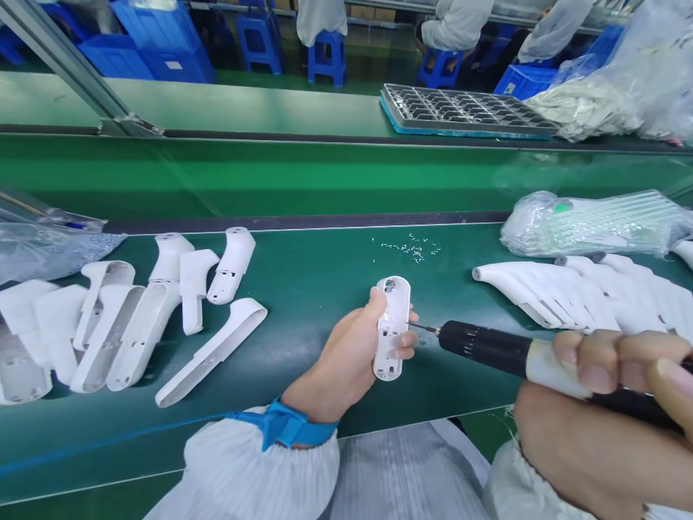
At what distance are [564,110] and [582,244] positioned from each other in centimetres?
63.5

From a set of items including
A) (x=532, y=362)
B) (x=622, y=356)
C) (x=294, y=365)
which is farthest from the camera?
(x=294, y=365)

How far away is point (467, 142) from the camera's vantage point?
0.623 meters

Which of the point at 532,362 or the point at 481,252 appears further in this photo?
the point at 481,252

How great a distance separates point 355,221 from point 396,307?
0.713ft

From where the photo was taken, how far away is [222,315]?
31.1 centimetres

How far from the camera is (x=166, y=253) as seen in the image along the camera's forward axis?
1.083 feet

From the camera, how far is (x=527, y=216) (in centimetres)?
34.7

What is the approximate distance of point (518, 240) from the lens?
0.357 meters

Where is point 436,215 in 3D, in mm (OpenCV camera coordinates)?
(175, -114, 416)

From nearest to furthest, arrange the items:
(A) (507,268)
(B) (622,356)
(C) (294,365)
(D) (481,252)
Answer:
(B) (622,356) < (C) (294,365) < (A) (507,268) < (D) (481,252)

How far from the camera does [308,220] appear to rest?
0.394 meters

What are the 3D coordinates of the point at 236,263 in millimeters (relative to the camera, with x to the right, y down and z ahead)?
(-153, 6, 336)

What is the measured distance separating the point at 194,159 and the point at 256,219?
43.7 centimetres

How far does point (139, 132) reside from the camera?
0.506 meters

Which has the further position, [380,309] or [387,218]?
[387,218]

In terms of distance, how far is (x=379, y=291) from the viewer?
0.249 m

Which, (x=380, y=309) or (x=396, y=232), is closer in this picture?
(x=380, y=309)

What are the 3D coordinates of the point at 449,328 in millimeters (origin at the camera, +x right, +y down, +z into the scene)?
(89, 78, 185)

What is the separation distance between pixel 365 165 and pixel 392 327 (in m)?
0.903

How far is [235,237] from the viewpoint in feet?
1.115

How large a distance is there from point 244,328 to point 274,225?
0.701ft

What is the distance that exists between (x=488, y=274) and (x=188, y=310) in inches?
15.69
